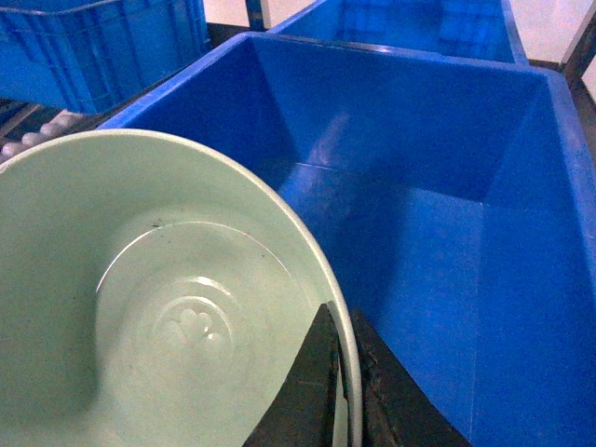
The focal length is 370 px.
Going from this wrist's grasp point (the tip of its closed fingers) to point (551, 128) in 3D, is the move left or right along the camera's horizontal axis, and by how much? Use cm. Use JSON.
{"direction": "right", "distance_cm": 19.1}

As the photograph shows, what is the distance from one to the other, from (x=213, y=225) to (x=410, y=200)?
1.321ft

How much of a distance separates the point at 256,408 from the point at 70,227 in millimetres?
80

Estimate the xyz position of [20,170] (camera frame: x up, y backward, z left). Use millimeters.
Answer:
(15, -92, 71)

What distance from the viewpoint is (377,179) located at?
513 mm

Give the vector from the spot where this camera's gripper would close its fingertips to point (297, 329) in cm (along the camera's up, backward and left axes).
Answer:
(-0.7, -1.1, 1.1)

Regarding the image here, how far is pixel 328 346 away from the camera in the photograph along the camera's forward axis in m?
0.08

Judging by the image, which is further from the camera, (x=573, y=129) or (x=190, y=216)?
(x=573, y=129)

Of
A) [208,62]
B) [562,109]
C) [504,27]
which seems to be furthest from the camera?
[504,27]

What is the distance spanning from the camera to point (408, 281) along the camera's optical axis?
0.40 m

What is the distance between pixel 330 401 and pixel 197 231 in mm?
73

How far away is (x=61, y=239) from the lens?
0.11m

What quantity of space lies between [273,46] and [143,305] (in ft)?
1.29

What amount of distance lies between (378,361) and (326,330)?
14 millimetres

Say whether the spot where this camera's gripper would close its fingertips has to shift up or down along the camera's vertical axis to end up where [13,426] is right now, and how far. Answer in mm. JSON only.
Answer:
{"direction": "down", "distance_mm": 36}

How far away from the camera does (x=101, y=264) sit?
124 mm

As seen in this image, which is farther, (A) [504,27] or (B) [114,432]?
(A) [504,27]

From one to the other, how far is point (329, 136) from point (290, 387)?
454 mm

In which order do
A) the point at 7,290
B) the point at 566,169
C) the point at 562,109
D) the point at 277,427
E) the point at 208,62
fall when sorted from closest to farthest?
the point at 277,427, the point at 7,290, the point at 566,169, the point at 562,109, the point at 208,62

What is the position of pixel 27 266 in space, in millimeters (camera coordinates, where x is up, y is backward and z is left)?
(-11, -112, 85)

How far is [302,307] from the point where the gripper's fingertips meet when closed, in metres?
0.01

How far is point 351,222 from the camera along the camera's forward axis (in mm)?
461

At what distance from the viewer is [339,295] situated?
0.278 feet

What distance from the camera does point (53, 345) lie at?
4.72 inches

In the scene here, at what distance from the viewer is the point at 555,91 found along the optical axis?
1.102 ft

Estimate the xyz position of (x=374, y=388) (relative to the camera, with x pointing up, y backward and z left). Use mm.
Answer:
(-30, -70, -13)

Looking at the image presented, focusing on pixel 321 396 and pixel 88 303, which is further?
pixel 88 303
